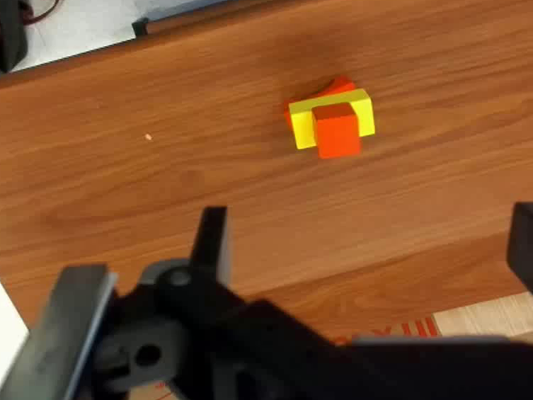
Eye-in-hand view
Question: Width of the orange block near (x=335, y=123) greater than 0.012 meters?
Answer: yes

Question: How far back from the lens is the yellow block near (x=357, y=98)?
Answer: 0.389 meters

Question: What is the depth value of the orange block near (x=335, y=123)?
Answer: 0.363 meters

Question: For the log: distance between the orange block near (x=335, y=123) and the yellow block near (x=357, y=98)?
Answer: 0.039 meters

